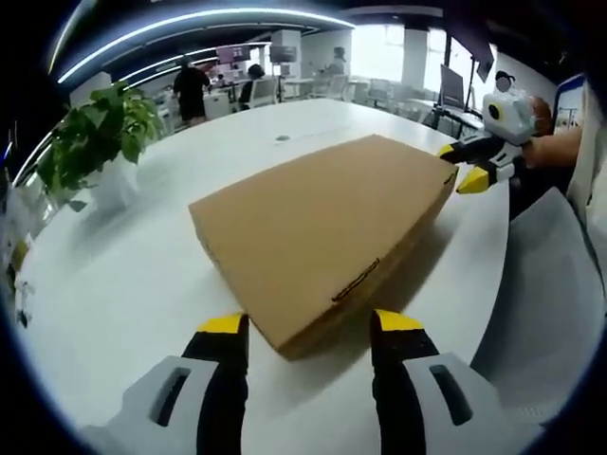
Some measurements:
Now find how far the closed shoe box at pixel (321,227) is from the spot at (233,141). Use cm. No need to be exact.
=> Roughly 54 cm.
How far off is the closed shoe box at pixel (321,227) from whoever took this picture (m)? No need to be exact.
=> Roughly 0.14 m.
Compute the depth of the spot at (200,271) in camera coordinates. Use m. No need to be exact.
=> Roughly 0.22 m.
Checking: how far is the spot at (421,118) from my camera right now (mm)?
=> Roughly 1915 mm.
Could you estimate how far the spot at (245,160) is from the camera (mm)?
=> Roughly 435 mm.
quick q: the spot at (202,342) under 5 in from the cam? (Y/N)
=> Y.
